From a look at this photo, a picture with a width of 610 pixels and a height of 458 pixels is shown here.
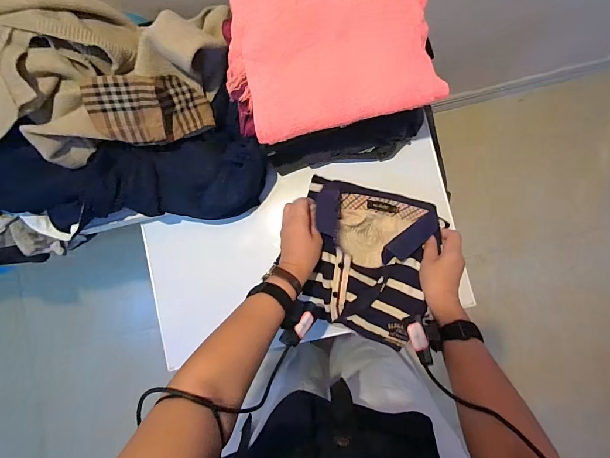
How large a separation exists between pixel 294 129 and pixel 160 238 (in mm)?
352

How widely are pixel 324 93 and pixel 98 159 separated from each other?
0.375m

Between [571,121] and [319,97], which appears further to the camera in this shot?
[571,121]

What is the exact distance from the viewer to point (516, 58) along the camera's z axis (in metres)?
1.297

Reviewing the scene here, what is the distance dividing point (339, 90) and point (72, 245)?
1.970 feet

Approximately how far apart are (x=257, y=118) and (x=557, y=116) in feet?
4.497

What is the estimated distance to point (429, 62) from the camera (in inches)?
19.68

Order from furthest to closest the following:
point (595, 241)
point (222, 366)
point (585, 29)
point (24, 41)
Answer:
point (595, 241) > point (585, 29) > point (24, 41) > point (222, 366)

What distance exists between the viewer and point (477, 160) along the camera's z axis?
1.386 metres

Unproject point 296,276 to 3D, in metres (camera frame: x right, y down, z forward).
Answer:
(-0.013, 0.071, 0.509)

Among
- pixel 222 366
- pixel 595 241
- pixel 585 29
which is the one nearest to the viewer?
pixel 222 366

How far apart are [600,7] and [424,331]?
4.666ft

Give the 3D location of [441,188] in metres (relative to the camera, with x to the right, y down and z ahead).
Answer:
(0.259, -0.076, 0.640)

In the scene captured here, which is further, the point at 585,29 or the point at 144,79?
the point at 585,29

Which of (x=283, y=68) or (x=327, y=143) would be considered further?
(x=327, y=143)

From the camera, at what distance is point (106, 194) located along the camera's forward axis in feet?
1.845

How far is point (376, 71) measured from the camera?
0.487 m

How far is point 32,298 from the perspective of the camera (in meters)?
1.410

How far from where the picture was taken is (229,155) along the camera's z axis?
58.3cm

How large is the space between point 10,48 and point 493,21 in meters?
1.440

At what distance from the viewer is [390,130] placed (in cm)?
61.7

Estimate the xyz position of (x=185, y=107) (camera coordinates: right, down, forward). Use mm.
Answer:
(-198, -201, 560)

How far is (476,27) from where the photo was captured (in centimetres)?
125.0
